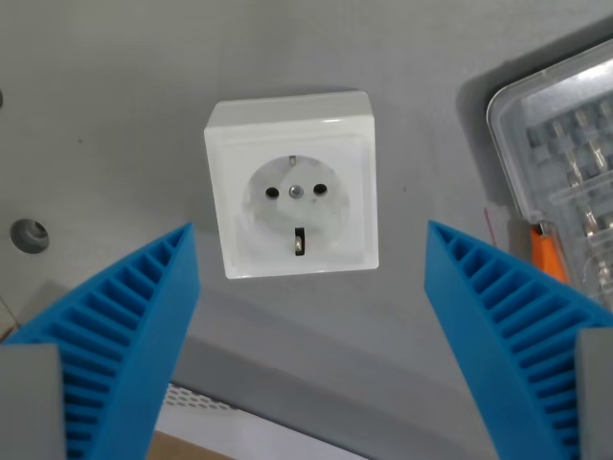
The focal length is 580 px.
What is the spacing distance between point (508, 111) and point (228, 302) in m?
0.155

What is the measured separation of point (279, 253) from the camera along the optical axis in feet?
0.729

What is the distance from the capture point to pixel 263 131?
0.205 meters

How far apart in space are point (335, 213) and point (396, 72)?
6.8 centimetres

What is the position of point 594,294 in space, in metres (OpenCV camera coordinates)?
(0.129, 0.027, 0.265)

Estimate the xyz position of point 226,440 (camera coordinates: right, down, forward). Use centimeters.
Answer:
(-4.1, 10.1, 28.7)

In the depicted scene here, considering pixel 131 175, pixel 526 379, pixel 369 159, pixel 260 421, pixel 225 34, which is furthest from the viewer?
pixel 260 421

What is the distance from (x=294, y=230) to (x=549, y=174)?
10.9cm

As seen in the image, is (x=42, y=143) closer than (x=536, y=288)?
No

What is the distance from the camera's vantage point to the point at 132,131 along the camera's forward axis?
0.252 meters

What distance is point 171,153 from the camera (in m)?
0.256

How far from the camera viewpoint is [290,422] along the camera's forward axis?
12.47 inches

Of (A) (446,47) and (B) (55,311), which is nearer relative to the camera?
(B) (55,311)

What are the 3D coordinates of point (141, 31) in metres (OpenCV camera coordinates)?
(-0.068, -0.083, 0.236)

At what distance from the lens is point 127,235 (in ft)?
0.893

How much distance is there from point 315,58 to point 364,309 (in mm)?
123

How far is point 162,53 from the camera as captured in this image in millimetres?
239

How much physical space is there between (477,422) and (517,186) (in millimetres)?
141

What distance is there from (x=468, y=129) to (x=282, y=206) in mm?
89

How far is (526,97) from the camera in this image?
0.233 meters

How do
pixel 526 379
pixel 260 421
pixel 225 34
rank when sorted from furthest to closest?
pixel 260 421, pixel 225 34, pixel 526 379

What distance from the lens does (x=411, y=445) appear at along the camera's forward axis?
0.323 meters

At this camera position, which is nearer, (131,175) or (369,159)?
(369,159)
